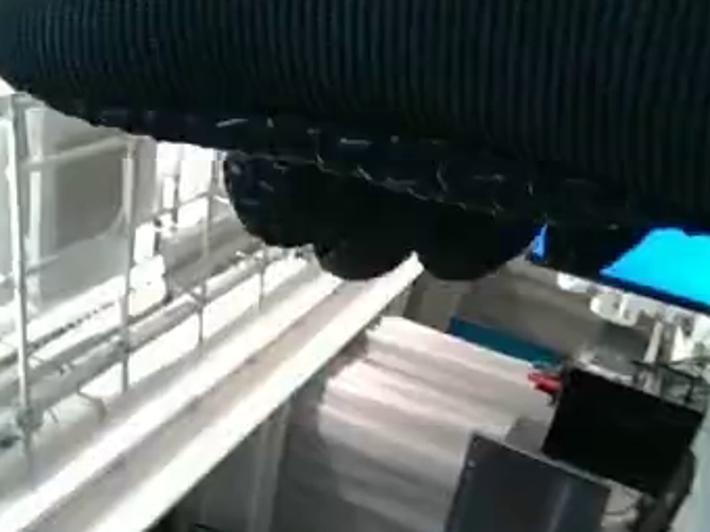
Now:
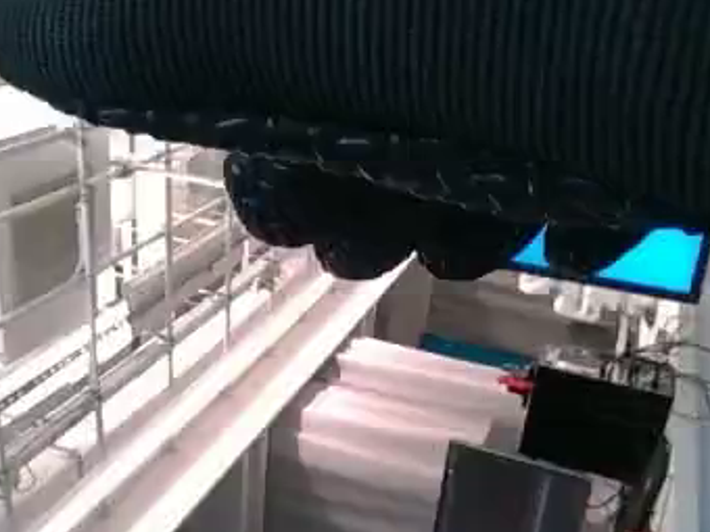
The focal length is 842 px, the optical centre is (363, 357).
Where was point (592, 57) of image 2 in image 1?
on the gripper
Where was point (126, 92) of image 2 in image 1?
on the gripper
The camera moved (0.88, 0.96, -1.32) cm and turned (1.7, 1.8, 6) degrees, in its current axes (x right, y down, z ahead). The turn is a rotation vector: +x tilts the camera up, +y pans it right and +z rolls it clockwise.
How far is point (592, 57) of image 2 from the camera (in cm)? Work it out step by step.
Same point in image 1: it moves with the camera, so can't triangulate
Depth by eye ≈ 6.7 cm
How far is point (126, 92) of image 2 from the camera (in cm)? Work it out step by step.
Same point in image 1: it moves with the camera, so can't triangulate
Depth by eye ≈ 8.3 cm
